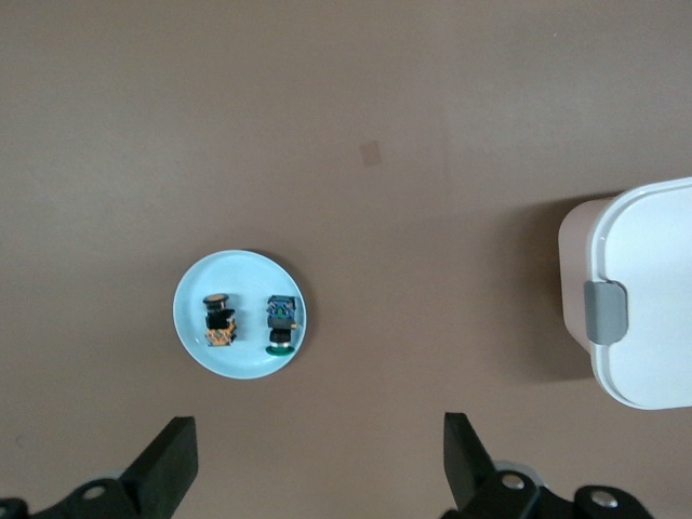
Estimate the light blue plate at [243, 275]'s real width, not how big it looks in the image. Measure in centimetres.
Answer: 18.2 centimetres.
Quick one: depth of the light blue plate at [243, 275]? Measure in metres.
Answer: 0.580 metres.
